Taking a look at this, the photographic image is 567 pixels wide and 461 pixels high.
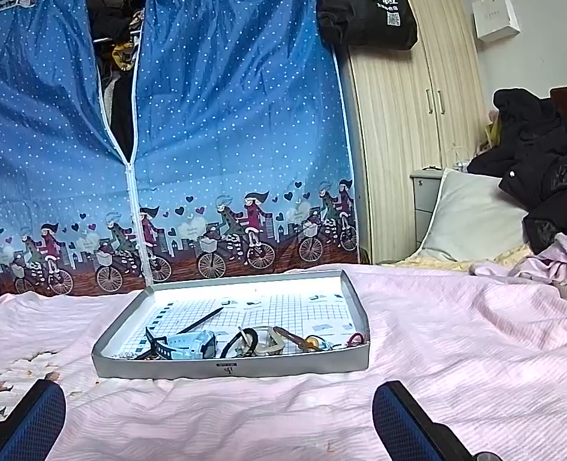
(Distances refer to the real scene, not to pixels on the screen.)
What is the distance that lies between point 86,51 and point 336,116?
933mm

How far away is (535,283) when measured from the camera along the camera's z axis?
42.5cm

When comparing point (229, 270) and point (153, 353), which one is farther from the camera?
point (229, 270)

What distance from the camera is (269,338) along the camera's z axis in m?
0.46

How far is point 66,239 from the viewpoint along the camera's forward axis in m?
1.13

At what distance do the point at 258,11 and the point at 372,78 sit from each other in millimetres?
492

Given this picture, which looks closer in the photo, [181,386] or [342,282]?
[181,386]

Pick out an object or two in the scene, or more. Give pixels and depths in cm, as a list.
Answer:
- tray (231,371): 39.3 cm

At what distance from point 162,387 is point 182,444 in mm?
121

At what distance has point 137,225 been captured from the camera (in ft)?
3.82

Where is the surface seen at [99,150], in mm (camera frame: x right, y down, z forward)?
(-609, -287, 1121)

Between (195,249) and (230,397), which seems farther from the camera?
(195,249)

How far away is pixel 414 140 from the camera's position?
139.3cm

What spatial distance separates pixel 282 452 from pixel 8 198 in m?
1.32

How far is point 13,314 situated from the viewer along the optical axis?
0.55 meters

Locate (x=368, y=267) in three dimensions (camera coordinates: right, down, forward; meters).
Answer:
(0.161, 0.066, 0.681)

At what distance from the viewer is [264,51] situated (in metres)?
1.20

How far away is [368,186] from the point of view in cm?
139.9
